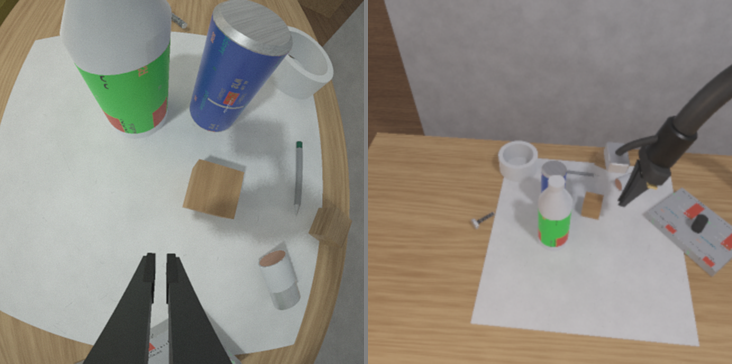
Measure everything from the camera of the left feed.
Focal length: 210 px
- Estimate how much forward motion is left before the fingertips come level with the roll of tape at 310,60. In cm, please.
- 14.0 cm
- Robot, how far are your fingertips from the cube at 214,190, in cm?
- 8.0 cm
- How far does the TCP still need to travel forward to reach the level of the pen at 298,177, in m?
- 0.098 m
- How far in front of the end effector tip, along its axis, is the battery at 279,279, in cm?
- 4.2 cm
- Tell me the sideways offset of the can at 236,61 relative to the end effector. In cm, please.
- right: 4.4 cm
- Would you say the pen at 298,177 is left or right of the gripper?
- right
